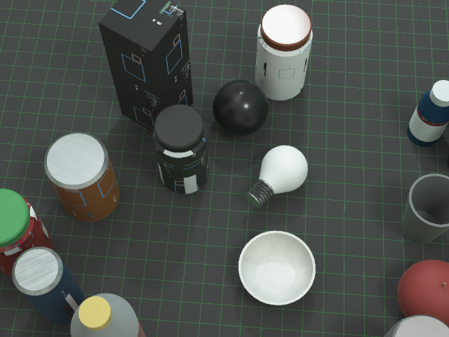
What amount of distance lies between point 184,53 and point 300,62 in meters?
0.151

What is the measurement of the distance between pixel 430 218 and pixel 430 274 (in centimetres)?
12.0

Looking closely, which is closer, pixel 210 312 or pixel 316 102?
pixel 210 312

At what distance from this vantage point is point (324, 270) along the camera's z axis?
2.915ft

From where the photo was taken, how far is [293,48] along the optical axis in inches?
34.68

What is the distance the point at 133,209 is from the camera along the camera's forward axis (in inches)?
36.37

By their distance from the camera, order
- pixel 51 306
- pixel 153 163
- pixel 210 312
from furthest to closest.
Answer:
1. pixel 153 163
2. pixel 210 312
3. pixel 51 306

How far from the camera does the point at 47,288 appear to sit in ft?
2.439

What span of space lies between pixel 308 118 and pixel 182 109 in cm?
21.8

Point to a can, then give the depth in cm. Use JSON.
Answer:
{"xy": [47, 284], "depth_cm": 74.4}

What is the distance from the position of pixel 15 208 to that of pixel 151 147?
22.7 centimetres

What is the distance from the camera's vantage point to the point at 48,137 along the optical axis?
0.969 metres

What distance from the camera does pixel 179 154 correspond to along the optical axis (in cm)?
83.0

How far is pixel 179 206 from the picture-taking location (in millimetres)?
926

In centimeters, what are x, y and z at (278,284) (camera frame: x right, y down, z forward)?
(6.6, 14.1, 87.7)

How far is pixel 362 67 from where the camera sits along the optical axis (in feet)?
3.332

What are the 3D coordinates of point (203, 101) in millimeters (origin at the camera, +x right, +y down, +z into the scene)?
(-28, -92, 992)

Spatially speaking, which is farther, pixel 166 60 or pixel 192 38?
pixel 192 38
